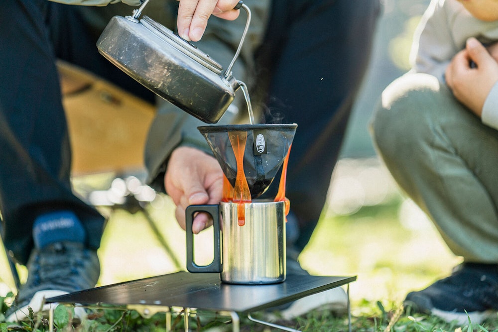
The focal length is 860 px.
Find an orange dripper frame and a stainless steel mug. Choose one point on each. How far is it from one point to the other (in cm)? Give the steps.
Orange dripper frame: pixel (240, 176), depth ≈ 101.0 cm
Stainless steel mug: pixel (244, 242), depth ≈ 101.5 cm
Difference across the image ≈ 7.8 cm
Depth difference = 101.5 - 101.0 = 0.5 cm
Total distance = √(difference across the image² + depth difference²) = √(7.8² + 0.5²) = 7.8 cm
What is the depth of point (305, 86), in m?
1.457
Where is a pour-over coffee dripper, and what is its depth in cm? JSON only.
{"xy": [254, 151], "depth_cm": 99.6}
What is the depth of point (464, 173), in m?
1.261
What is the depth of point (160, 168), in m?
1.280
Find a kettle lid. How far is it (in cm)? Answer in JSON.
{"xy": [181, 44], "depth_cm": 99.9}
